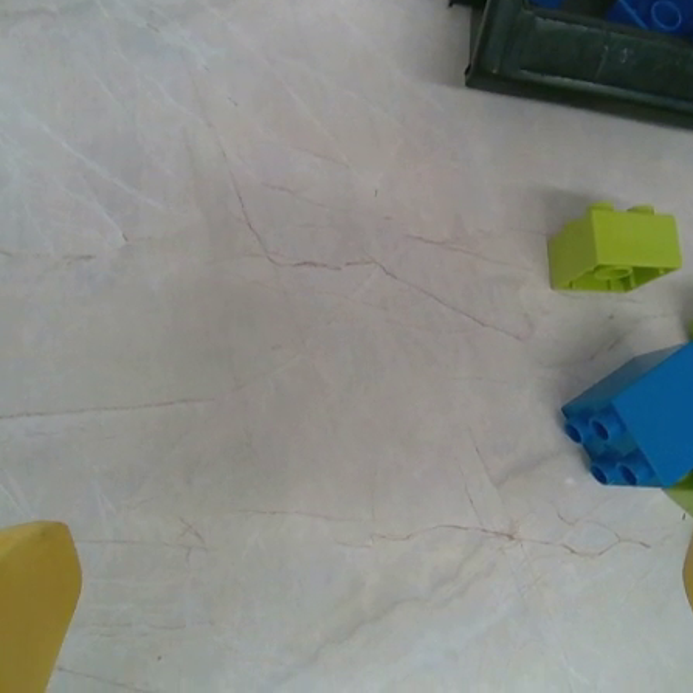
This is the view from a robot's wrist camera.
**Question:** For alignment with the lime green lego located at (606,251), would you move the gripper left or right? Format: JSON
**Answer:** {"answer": "right"}

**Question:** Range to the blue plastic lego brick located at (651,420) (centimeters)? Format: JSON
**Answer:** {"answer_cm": 18.6}

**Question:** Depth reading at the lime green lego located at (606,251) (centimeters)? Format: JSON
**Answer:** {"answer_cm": 19.7}

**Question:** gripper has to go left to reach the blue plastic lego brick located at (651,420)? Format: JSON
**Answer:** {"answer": false}

